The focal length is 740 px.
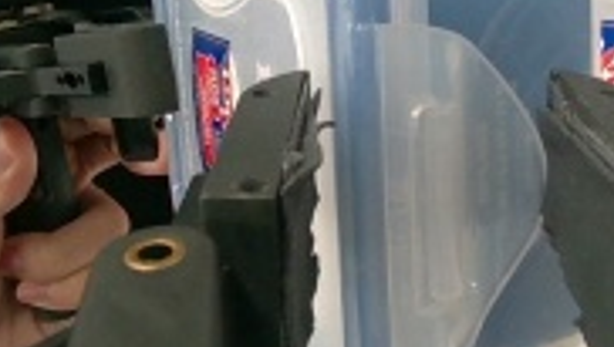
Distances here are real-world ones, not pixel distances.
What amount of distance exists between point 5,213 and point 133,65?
88 millimetres

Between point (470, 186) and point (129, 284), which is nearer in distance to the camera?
point (129, 284)

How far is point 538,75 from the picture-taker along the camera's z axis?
0.112 metres

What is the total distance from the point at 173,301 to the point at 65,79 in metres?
0.154

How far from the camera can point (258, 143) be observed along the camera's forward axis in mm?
83

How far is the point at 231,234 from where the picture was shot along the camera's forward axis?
7.4 centimetres

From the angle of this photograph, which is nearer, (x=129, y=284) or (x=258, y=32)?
(x=129, y=284)

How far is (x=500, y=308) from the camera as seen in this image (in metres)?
0.121

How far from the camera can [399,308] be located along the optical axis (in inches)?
4.09

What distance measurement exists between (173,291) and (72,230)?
22.1 centimetres

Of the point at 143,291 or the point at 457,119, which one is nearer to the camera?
the point at 143,291

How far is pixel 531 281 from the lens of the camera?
122 millimetres

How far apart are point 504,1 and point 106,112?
0.410 feet

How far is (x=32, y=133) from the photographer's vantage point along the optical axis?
0.833 feet

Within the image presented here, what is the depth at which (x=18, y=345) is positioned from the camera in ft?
0.963

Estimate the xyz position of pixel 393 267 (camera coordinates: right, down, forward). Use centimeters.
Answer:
(1.2, 1.2, 10.0)

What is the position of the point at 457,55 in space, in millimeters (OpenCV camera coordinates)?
(20, -16, 96)

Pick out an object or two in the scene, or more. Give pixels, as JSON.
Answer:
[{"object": "small box", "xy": [328, 106]}]
